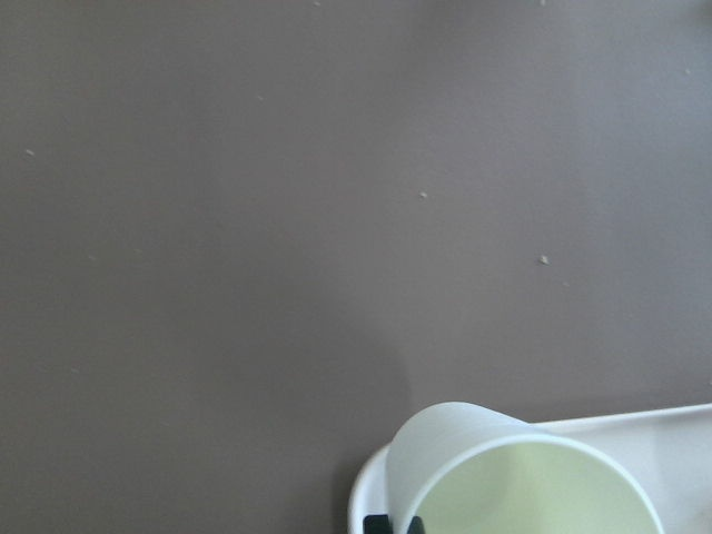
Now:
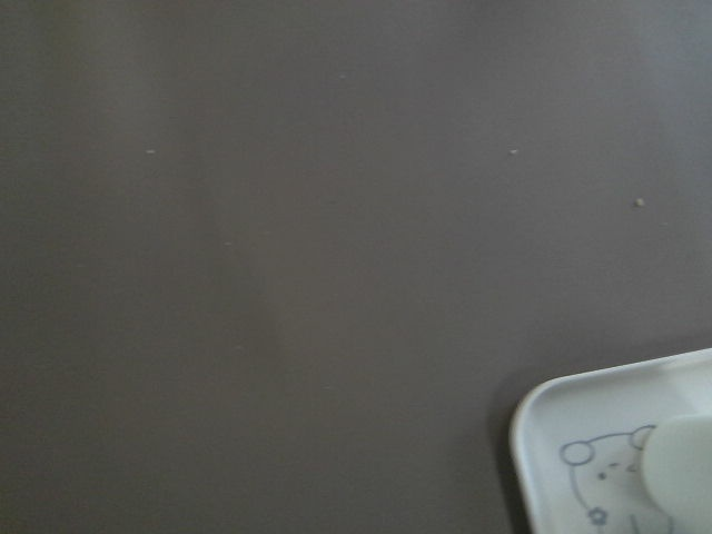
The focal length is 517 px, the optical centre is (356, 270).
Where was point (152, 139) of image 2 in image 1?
[13, 131]
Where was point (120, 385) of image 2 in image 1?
out of view
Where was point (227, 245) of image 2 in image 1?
[79, 256]
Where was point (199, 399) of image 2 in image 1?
[20, 424]
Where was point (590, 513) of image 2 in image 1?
out of view
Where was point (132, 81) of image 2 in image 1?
[2, 66]
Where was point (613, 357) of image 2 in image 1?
hidden
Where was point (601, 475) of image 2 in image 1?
out of view
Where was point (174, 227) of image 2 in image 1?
[21, 230]
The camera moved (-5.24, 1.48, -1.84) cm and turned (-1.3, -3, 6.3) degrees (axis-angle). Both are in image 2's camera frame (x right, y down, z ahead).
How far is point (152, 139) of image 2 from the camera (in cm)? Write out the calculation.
In image 1: (13, 131)
Lens distortion: small
Without the rotation = (13, 131) rotated by (1.3, 3, -6.3) degrees = (36, 159)
Disparity in x = 36 − 152 = -116 px
Pixels from centre = 36 − 356 = -320 px
Depth = (focal length × move right − pixels from centre × move ahead) ÷ disparity = (517 × (-5.24) − (-320) × (-1.84)) ÷ (-116) = (-2709.08 − 588.8) ÷ (-116) = -3297.88 ÷ (-116) = 28.4 cm
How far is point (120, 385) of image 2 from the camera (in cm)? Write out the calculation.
In image 1: out of view, so can't triangulate
Depth ≈ 25.8 cm
